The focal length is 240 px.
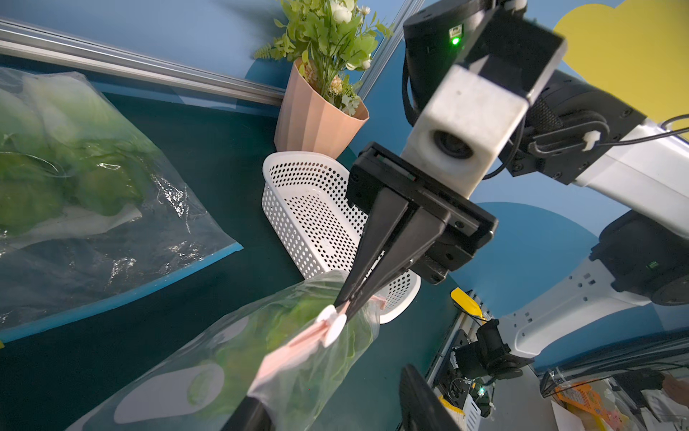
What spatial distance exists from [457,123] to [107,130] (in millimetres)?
373

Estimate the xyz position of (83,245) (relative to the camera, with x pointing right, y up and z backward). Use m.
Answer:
(-0.265, -0.009, -0.249)

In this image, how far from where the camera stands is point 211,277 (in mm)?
341

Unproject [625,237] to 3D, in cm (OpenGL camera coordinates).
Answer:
(36.1, -0.3, -30.3)

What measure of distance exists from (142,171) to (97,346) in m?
0.182

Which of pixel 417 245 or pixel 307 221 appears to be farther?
pixel 307 221

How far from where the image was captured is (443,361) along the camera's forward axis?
0.510 meters

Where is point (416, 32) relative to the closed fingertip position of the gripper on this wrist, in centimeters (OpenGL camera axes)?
(4.7, 16.7, -5.3)

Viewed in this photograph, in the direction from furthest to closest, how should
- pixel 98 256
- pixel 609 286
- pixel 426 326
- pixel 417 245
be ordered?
pixel 426 326
pixel 609 286
pixel 98 256
pixel 417 245

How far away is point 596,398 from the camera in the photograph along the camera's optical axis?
0.709 m

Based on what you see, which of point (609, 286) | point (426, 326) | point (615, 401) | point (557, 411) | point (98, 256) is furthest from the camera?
point (615, 401)

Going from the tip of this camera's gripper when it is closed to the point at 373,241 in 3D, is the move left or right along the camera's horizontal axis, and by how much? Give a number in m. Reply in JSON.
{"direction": "right", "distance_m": 0.020}

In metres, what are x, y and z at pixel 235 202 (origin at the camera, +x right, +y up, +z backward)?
(-0.189, 0.054, -0.436)

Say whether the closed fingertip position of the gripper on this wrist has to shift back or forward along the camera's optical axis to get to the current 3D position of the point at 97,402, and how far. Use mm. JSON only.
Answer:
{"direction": "forward", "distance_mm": 129}

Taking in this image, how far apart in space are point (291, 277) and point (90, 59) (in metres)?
0.415

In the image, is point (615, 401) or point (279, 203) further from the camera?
point (615, 401)

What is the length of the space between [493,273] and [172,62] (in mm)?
906

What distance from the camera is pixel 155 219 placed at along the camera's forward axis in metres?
0.293

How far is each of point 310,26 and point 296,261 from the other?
1.281 feet

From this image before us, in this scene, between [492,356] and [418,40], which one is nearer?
[418,40]

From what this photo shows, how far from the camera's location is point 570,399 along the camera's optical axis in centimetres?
69.1

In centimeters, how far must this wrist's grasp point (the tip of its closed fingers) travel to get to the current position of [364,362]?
34.8

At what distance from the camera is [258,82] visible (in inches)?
22.43

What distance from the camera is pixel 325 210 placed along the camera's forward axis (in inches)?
22.11

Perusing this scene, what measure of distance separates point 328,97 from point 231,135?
228mm

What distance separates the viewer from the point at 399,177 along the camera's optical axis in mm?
157

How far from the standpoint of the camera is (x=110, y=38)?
14.70 inches
